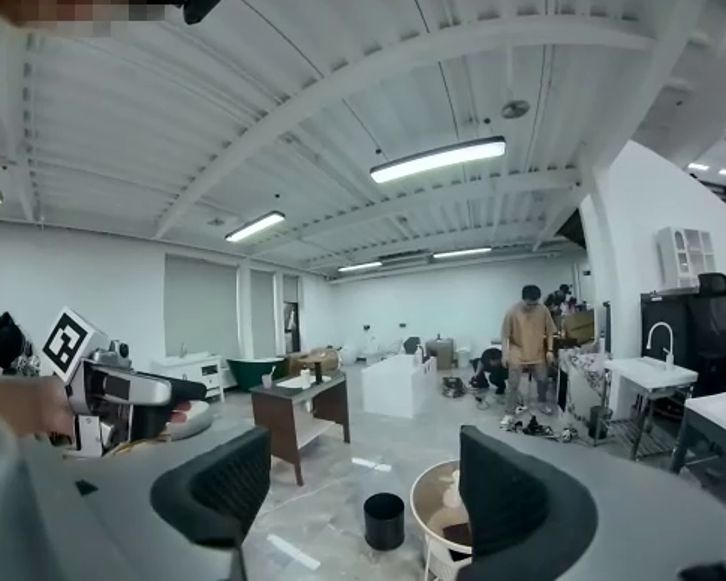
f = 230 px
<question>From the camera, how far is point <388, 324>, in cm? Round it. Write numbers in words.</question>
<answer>Six hundred thirty-eight centimetres</answer>
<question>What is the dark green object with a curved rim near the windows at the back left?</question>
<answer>A bathtub</answer>
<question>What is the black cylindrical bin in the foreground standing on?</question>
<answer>Floor</answer>
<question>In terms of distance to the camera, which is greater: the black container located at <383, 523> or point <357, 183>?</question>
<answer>Point <357, 183></answer>
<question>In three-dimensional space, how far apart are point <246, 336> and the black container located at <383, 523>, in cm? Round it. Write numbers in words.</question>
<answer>Four hundred forty-eight centimetres</answer>
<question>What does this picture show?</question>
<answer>A wide view of a large white-walled room with scattered furniture, sinks and bins, a person standing at the right, and gripper jaws in the foreground.</answer>
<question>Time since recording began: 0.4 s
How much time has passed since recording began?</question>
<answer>0.4 s have passed since recording began.</answer>
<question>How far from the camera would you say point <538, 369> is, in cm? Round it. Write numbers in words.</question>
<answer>Two hundred eleven centimetres</answer>
